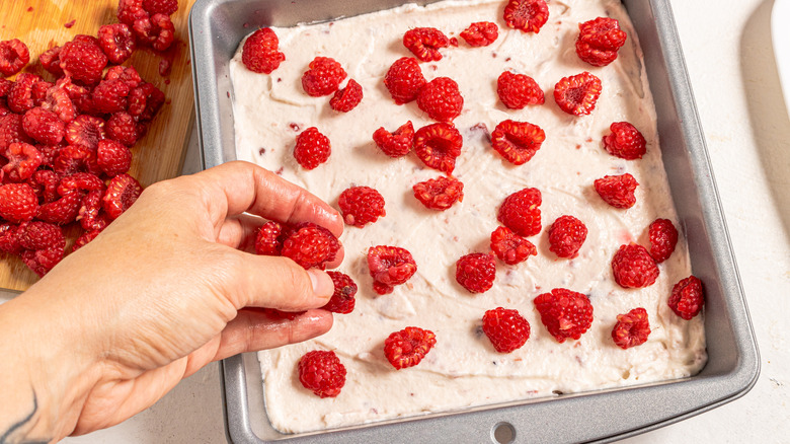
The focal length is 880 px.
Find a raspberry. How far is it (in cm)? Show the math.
Pixel: (311, 245)
Edge pixels: (283, 243), (339, 248)
Span in the image = √((339 - 283)² + (248 - 243)²) = 56 px
Real span ≈ 2.2 cm
Depth = focal length · real span / span in the image = 880 · 2.2 / 56 = 34.6 cm
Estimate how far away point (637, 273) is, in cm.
37.7
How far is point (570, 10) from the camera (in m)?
0.419
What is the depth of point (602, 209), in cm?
39.4
